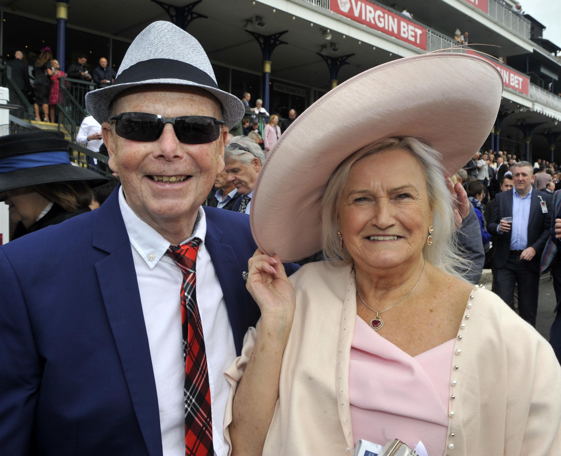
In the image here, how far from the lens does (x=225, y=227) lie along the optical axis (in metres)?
2.15

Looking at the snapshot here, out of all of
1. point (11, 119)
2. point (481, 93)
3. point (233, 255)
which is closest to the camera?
point (481, 93)

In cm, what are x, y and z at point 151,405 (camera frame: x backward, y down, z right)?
(-148, 59, -43)

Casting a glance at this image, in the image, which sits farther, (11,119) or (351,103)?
(11,119)

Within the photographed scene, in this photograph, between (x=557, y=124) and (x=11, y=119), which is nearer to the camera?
(x=11, y=119)

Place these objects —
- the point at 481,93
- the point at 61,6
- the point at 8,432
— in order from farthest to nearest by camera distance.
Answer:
the point at 61,6, the point at 481,93, the point at 8,432

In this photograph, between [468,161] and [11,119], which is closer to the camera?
[468,161]

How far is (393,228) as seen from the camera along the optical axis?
1.79 m

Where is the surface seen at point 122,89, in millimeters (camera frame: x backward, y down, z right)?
(-1713, -535, -608)

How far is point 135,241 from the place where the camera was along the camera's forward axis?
1.71 meters

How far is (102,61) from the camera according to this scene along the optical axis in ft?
33.9

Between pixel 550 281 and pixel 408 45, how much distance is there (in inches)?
436

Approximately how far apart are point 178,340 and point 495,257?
18.2 feet

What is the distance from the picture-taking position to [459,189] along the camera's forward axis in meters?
2.34

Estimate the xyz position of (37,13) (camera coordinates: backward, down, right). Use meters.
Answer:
(-12.91, -6.23, -7.05)

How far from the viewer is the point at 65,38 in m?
12.1

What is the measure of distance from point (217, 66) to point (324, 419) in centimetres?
1772

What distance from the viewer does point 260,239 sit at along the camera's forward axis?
201 centimetres

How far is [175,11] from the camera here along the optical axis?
1210cm

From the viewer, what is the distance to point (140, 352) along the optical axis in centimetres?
151

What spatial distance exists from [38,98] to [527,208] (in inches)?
363

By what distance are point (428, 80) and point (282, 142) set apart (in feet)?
1.80

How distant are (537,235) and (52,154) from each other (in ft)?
18.4
